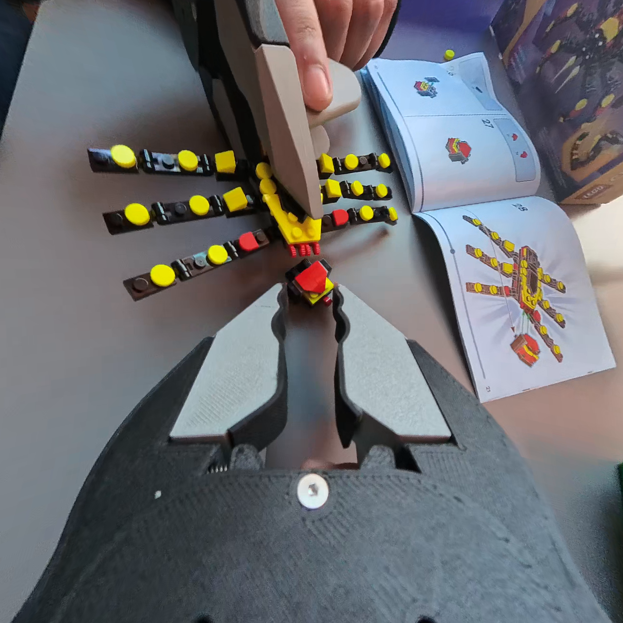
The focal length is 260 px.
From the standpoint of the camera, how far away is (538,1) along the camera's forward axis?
0.203m

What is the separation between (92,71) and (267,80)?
0.176m

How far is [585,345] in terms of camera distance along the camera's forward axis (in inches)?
6.69

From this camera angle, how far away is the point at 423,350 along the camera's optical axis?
9.0 cm

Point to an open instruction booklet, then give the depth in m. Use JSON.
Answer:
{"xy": [505, 269], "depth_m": 0.168}

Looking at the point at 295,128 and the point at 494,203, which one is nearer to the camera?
the point at 295,128

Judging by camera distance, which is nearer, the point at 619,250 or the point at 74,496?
the point at 74,496

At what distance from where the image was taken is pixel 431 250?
0.179 meters

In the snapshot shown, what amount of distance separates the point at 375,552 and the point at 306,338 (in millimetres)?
114

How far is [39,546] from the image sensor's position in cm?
11.4

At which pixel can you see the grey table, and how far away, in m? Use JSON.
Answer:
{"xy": [84, 354], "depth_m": 0.136}

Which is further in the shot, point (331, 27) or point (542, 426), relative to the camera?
point (542, 426)

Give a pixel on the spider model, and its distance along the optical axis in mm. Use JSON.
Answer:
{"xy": [296, 229], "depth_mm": 124}

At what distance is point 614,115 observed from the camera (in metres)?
0.165

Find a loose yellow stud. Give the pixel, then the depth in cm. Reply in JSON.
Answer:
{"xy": [449, 54], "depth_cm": 22.8}

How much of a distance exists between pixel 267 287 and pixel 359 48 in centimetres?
14.2

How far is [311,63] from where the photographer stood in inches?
4.28

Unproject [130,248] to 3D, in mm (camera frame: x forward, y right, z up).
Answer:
(154, -107, 37)

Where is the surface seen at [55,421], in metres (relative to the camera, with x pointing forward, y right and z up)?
(0.127, -0.124, -0.053)

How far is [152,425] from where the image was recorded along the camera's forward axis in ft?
0.214
